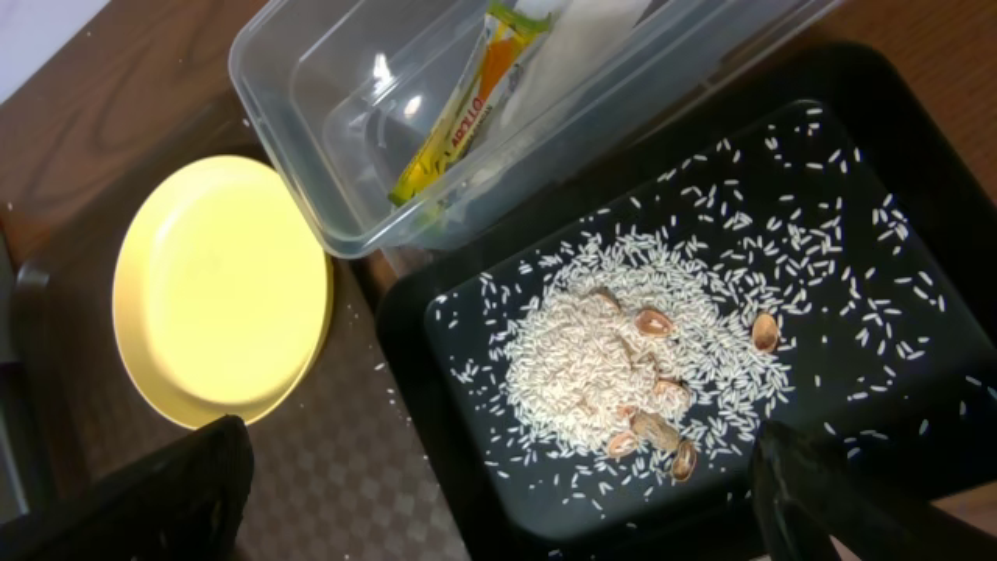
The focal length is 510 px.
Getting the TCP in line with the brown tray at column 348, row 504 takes 3.7 inches to the left and 7.5 inches down.
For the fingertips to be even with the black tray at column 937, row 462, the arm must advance 3.9 inches.
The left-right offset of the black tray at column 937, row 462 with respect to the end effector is 7.8 inches to the right.
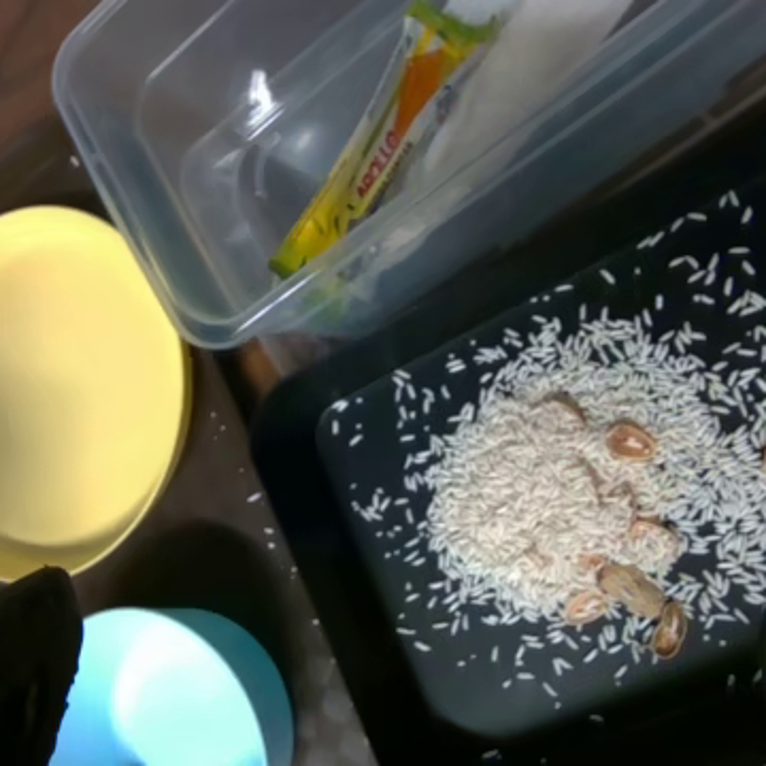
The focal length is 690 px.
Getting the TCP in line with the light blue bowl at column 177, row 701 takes 4.3 inches to the left and 7.7 inches down.
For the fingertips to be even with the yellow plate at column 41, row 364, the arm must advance 10.0 inches.
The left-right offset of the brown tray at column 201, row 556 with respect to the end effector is 3.9 inches to the left.
